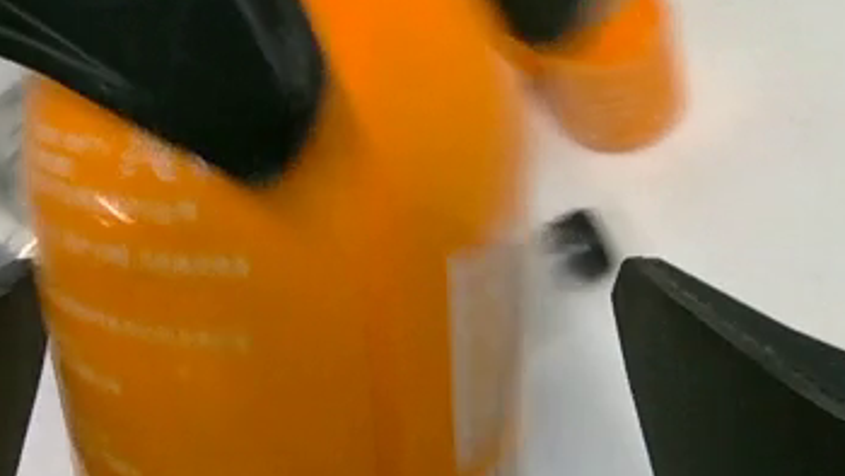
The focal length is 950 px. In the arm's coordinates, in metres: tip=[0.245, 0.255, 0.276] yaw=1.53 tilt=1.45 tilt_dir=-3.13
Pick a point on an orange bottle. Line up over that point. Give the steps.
Orange bottle: at (286, 356)
Spot straight below the gripper: (329, 283)
Gap right in the image ~ 0.010 m, after correcting for the viewing angle (in raw pixels, the point is left of the landing spot)
Gap up in the image ~ -0.027 m
Image right, in the arm's axes = (cos(yaw), sin(yaw)) = (cos(1.53), sin(1.53)) = (0.041, 0.999)
Image up, in the arm's axes = (-sin(yaw), cos(yaw)) = (-0.999, 0.041)
Move = gap right * image right + gap up * image up = 0.010 * (0.041, 0.999) + (-0.027) * (-0.999, 0.041) = (0.027, 0.009) m
Goal = tip + move = (0.245, 0.255) + (0.027, 0.009) = (0.272, 0.264) m
Length of the move = sqrt(0.027**2 + 0.009**2) = 0.028 m
Already lined up (within 0.02 m)? 0.028 >= 0.02, so no
